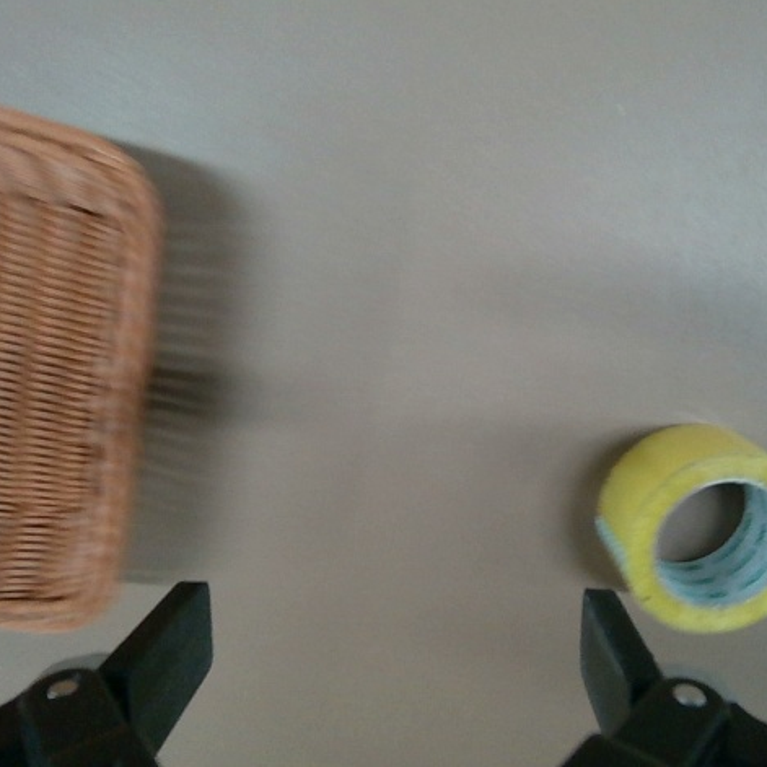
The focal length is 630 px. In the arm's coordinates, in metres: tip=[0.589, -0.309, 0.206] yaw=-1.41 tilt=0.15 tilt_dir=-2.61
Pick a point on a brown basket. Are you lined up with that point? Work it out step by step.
Brown basket: pixel (8, 378)
Going straight down, the gripper lands at: (399, 413)
Error right in the picture ≈ -0.210 m
Error up in the picture ≈ 0.029 m
Picture right, in the arm's axes = (cos(yaw), sin(yaw)) = (cos(-1.41), sin(-1.41)) = (0.160, -0.987)
Picture up, in the arm's axes = (-sin(yaw), cos(yaw)) = (0.987, 0.160)
Move = error right × picture right + error up × picture up = -0.210 × (0.160, -0.987) + 0.029 × (0.987, 0.160) = (-0.005, 0.212) m
Goal = tip + move = (0.589, -0.309) + (-0.005, 0.212) = (0.584, -0.097) m
Length of the move = √((-0.005)² + 0.212²) = 0.212 m
Lined up (within 0.02 m)? 0.212 ≥ 0.02, so no
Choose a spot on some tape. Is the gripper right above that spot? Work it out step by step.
Tape: pixel (709, 528)
Going straight down, the gripper lands at: (399, 413)
Error right in the picture ≈ 0.192 m
Error up in the picture ≈ -0.085 m
Picture right, in the arm's axes = (cos(yaw), sin(yaw)) = (cos(-1.41), sin(-1.41)) = (0.160, -0.987)
Picture up, in the arm's axes = (-sin(yaw), cos(yaw)) = (0.987, 0.160)
Move = error right × picture right + error up × picture up = 0.192 × (0.160, -0.987) + (-0.085) × (0.987, 0.160) = (-0.053, -0.203) m
Goal = tip + move = (0.589, -0.309) + (-0.053, -0.203) = (0.536, -0.512) m
Length of the move = √((-0.053)² + (-0.203)²) = 0.210 m
Lined up (within 0.02 m)? 0.210 ≥ 0.02, so no
